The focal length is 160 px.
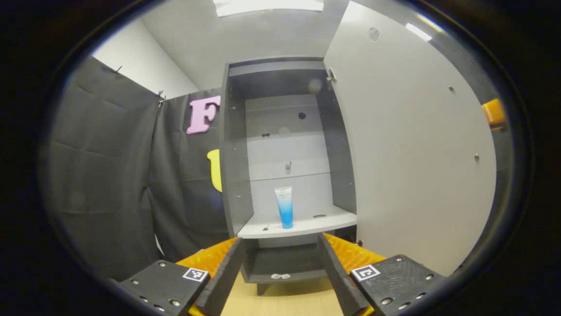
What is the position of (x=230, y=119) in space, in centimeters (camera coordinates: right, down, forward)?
(-17.4, -15.3, 50.9)

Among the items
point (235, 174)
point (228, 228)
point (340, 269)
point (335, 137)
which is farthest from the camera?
point (335, 137)

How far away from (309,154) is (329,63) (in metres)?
0.470

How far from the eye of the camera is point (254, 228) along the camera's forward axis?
1.499 feet

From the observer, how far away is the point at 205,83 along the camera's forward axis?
7.974 feet

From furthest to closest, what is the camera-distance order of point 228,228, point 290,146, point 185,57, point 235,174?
point 185,57, point 290,146, point 235,174, point 228,228

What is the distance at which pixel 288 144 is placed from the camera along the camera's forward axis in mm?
744

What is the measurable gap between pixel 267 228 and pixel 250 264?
19.6 cm

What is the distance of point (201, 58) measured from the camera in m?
1.743

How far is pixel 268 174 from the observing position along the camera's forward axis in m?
0.713

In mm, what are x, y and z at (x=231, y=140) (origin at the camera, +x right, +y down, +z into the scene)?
(-165, -66, 505)

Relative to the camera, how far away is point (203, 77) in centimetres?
225.3

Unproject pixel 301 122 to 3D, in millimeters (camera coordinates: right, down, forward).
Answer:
(108, -203, 769)

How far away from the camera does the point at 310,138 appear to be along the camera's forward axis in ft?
2.459

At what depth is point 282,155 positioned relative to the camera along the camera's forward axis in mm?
733

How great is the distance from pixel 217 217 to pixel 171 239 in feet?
1.702

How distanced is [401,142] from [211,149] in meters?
1.075

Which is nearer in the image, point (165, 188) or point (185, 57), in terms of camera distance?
point (165, 188)

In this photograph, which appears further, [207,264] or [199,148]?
[199,148]

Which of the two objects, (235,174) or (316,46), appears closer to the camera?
(235,174)

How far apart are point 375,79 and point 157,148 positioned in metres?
1.381

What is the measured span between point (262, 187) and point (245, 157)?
6.85 inches

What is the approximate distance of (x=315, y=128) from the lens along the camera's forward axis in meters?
0.760
